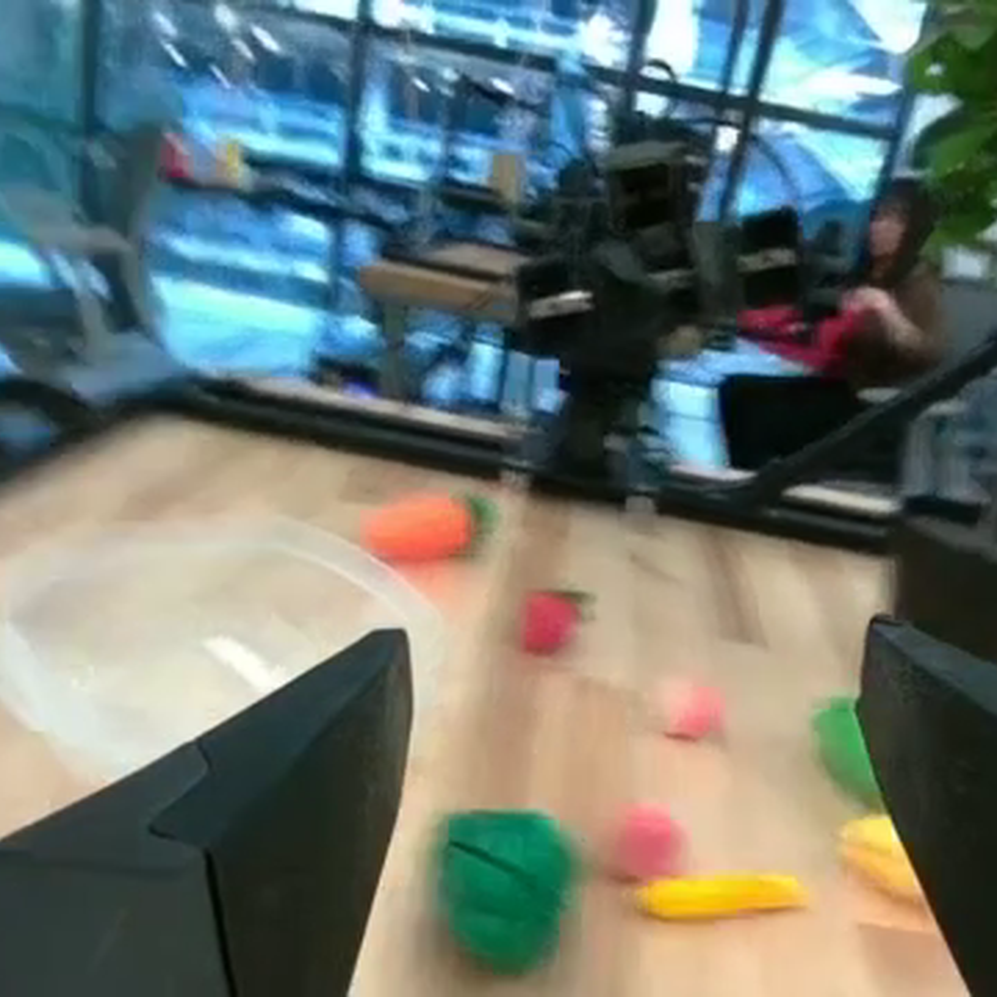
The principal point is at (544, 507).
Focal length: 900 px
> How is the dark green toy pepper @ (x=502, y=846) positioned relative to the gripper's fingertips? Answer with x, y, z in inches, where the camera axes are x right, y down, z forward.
-1.0, 3.5, 7.1
